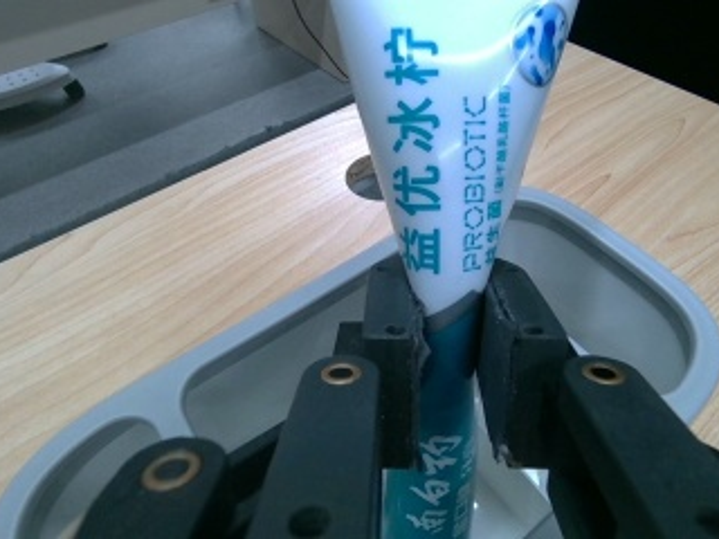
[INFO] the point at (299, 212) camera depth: 306 millimeters
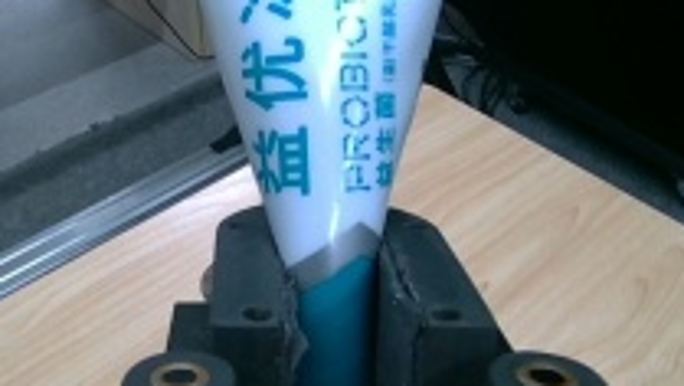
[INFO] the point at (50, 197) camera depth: 1348 millimeters
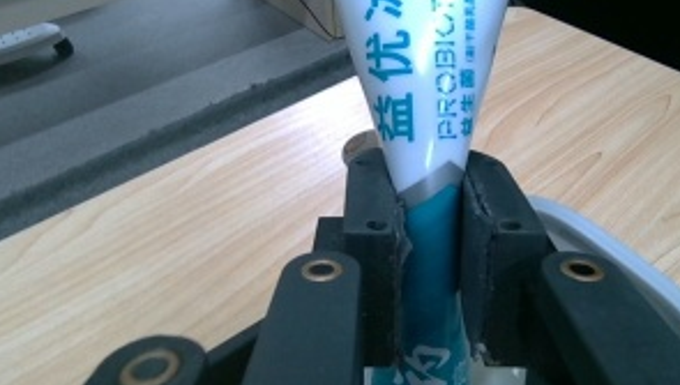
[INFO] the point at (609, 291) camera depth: 65 millimeters
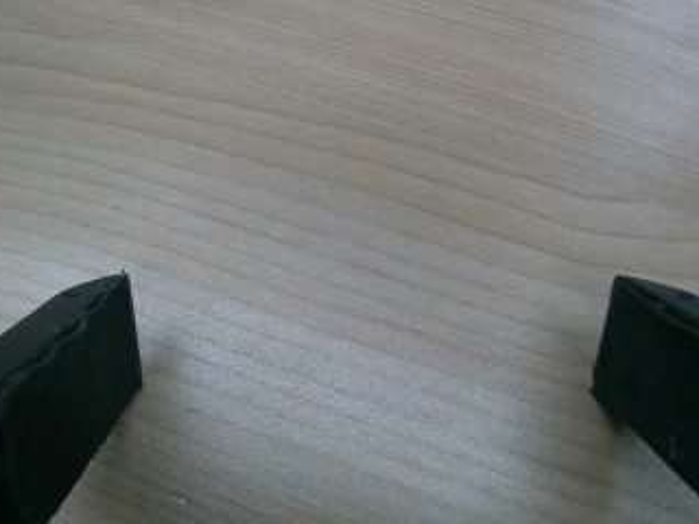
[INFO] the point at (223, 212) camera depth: 112 millimeters
